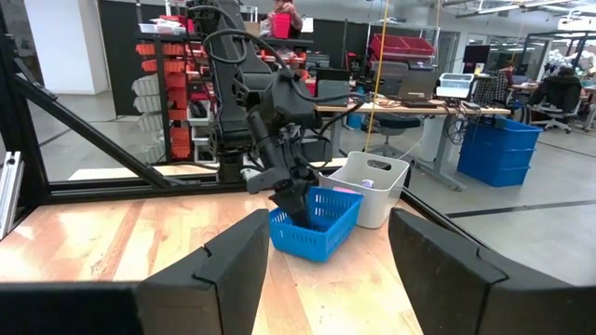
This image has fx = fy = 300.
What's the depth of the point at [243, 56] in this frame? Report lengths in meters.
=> Approx. 0.506 m
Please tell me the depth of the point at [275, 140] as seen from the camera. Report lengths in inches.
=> Approx. 18.3 in
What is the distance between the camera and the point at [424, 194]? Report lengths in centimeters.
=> Approx. 278.0 cm
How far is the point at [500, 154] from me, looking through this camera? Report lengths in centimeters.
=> Approx. 287.7 cm
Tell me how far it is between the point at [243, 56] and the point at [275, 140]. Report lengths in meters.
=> Approx. 0.162 m
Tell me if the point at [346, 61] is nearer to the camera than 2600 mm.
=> Nope
